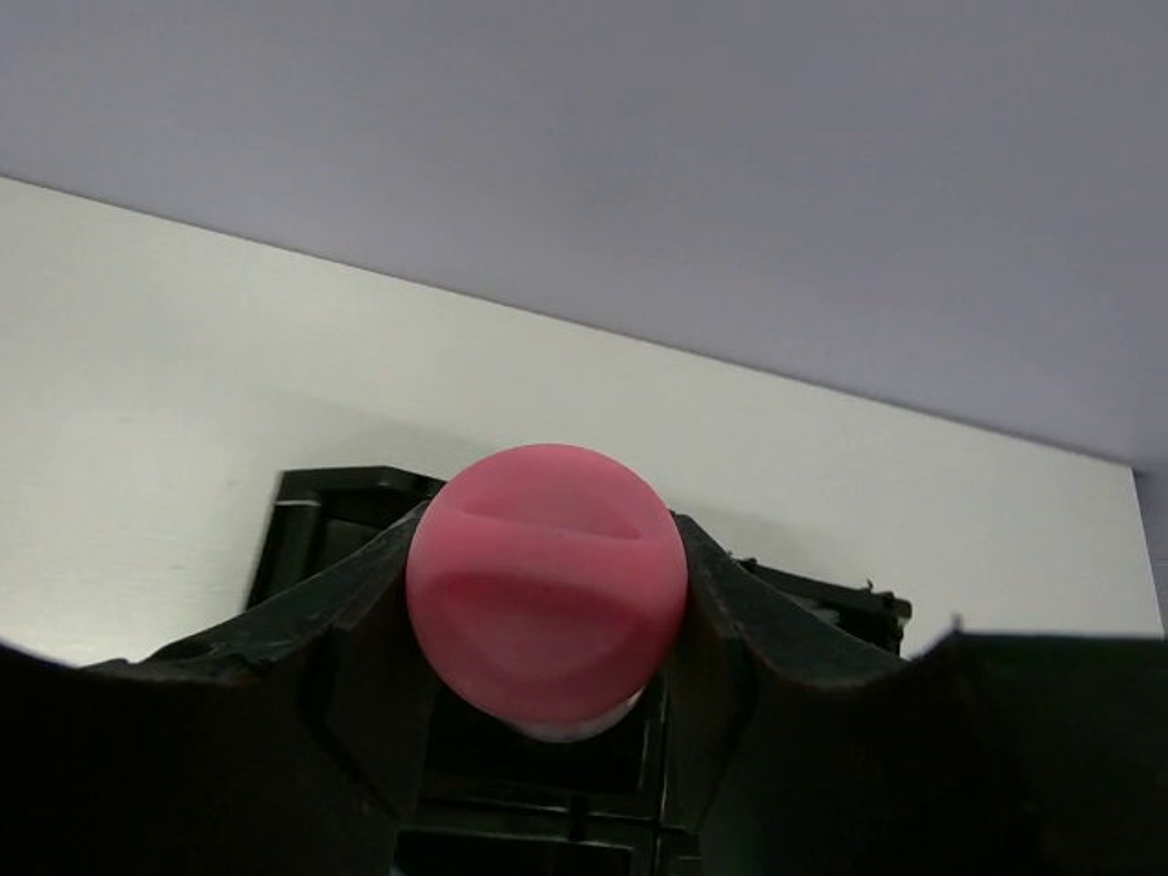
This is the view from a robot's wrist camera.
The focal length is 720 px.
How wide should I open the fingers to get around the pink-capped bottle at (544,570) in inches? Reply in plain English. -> A grasp on the pink-capped bottle at (544,570) requires a jaw opening of about 1.6 inches.
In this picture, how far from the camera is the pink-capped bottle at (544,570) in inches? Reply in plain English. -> The camera is separated from the pink-capped bottle at (544,570) by 4.0 inches.
